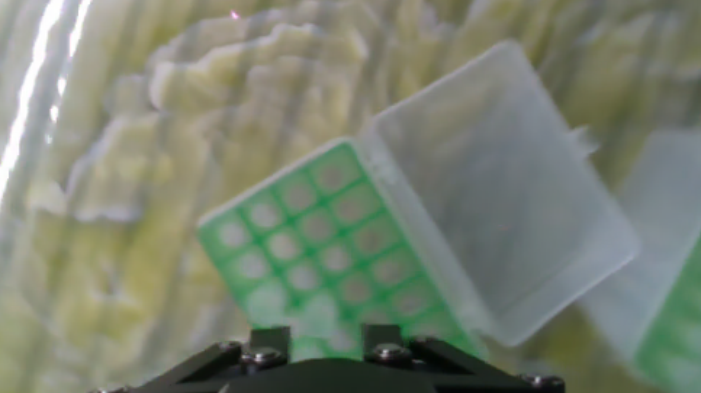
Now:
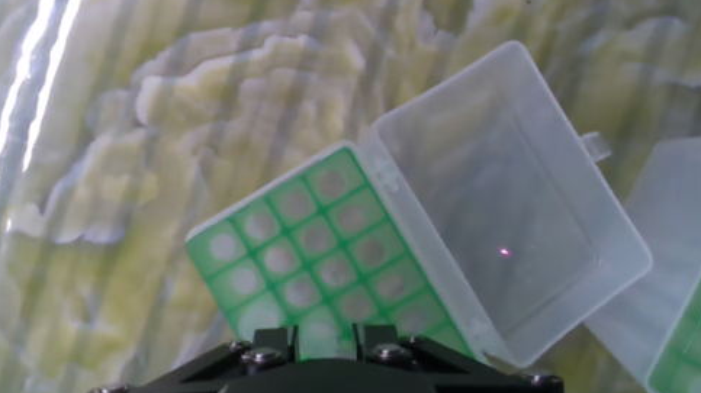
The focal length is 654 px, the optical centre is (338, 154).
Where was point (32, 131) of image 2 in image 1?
[52, 112]
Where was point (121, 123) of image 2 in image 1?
[136, 107]
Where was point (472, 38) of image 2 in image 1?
[473, 29]
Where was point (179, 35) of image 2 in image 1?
[190, 22]
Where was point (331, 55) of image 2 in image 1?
[336, 44]
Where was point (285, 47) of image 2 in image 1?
[291, 35]
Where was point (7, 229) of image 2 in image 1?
[32, 207]
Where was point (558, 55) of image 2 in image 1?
[555, 47]
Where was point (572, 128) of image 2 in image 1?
[564, 123]
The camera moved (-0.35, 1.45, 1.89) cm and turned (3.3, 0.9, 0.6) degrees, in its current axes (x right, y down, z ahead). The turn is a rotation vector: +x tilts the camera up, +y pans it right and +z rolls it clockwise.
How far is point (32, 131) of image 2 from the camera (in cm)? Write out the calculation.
Same point in image 1: (52, 112)
Lens distortion: small
Corrected for the turn = (52, 112) rotated by (-3.3, -0.9, -0.6) degrees = (40, 153)
Disparity in y = 153 - 131 = 22 px
Pixels from centre = 153 - 154 = -1 px
Depth = (focal length * move down - pixels from centre * move ahead) / disparity = (654 * 1.45 - (-1) * 1.89) / 22 = (948.3 - (-1.89)) / 22 = 950.19 / 22 = 43.2 cm
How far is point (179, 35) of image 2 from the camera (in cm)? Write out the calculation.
Same point in image 1: (190, 22)
Lens distortion: small
Corrected for the turn = (190, 22) rotated by (-3.3, -0.9, -0.6) degrees = (179, 62)
Disparity in y = 62 - 35 = 27 px
Pixels from centre = 62 - 154 = -92 px
Depth = (focal length * move down - pixels from centre * move ahead) / disparity = (654 * 1.45 - (-92) * 1.89) / 27 = (948.3 - (-173.88)) / 27 = 1122.18 / 27 = 41.6 cm
